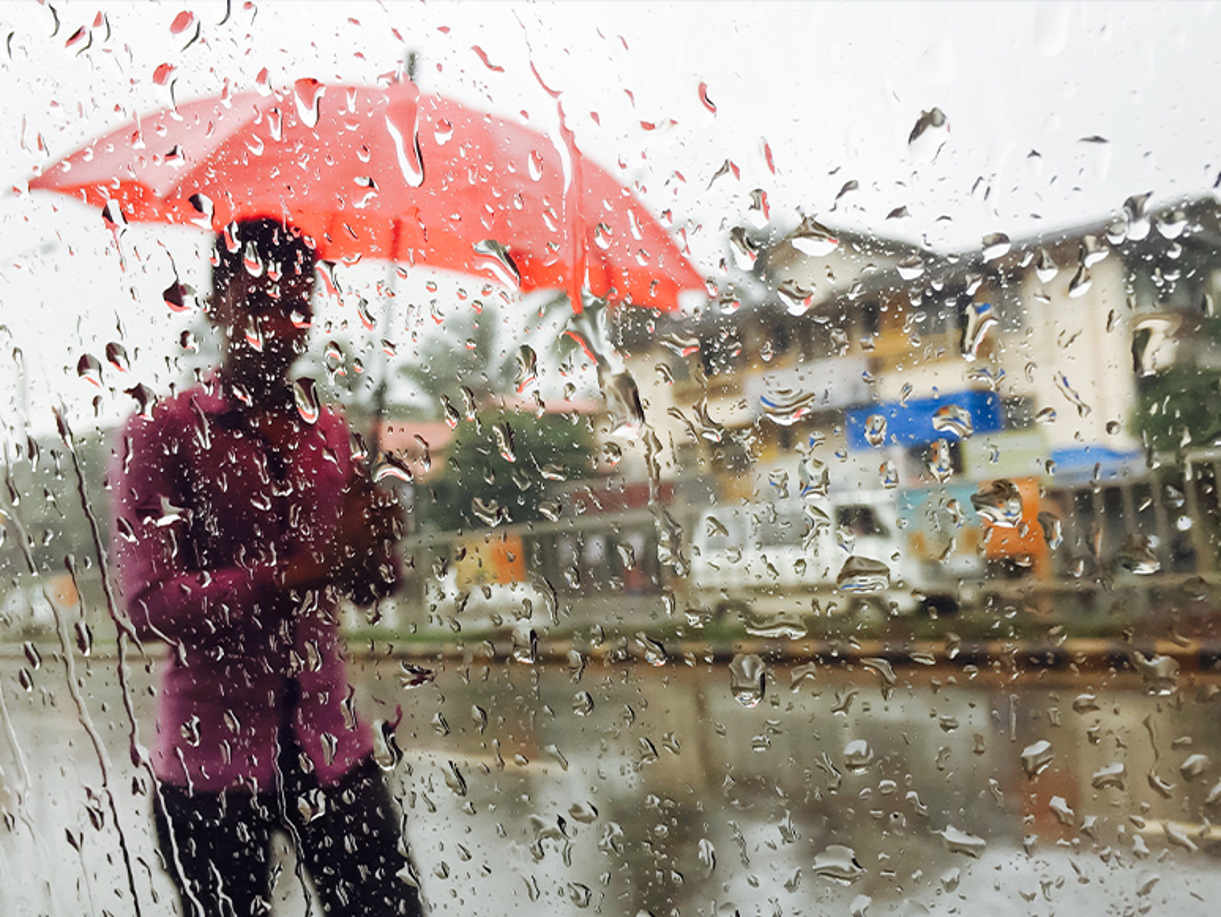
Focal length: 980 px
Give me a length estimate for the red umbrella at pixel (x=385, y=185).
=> 1.00 m
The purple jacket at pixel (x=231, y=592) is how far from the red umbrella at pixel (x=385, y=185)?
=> 0.70 m
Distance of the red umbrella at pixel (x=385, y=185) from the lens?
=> 1.47 m
